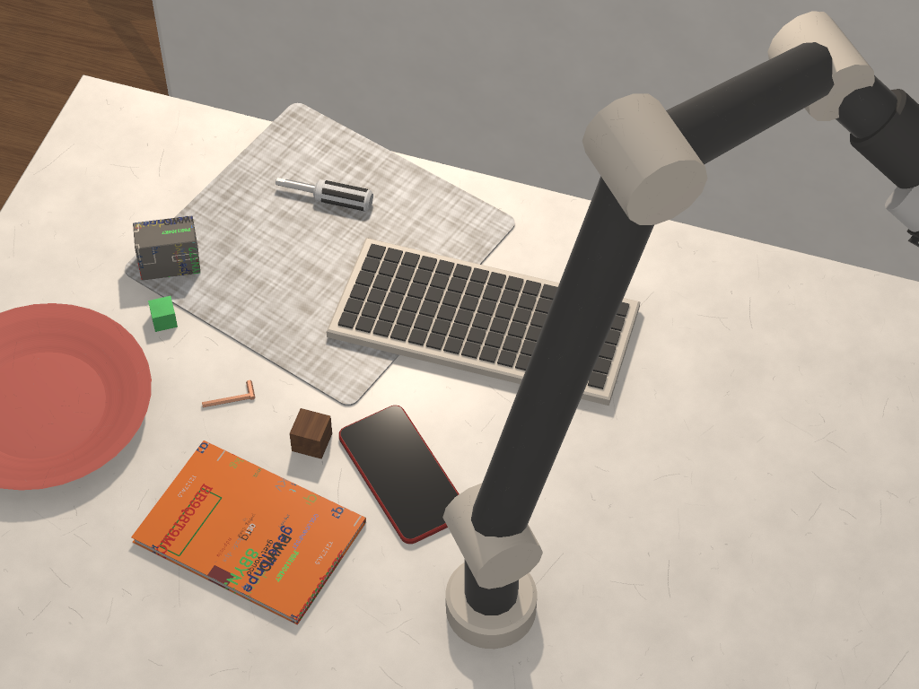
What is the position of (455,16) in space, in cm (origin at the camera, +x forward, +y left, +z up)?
(233.7, 0.5, 38.3)

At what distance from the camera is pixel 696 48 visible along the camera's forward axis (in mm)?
2253

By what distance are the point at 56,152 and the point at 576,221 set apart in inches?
23.02

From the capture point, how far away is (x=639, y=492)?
1.965 meters

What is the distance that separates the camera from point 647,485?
6.462 feet

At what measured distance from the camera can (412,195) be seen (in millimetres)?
2188

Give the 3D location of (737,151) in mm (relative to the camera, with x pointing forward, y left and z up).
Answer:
(2363, -328, 228)

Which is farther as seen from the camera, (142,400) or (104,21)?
(104,21)

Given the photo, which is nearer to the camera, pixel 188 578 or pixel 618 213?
pixel 618 213

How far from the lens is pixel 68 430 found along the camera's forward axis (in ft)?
6.579

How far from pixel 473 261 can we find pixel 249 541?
41.0cm

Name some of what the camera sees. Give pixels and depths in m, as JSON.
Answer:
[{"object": "screwdriver", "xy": [334, 193], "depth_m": 2.160}, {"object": "block", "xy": [310, 433], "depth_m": 1.969}]

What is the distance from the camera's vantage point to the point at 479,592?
71.50 inches

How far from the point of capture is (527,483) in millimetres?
1683

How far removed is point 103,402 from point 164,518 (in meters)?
0.160

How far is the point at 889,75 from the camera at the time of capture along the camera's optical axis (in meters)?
2.192

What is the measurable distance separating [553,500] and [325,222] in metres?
0.423

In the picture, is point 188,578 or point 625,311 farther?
point 625,311
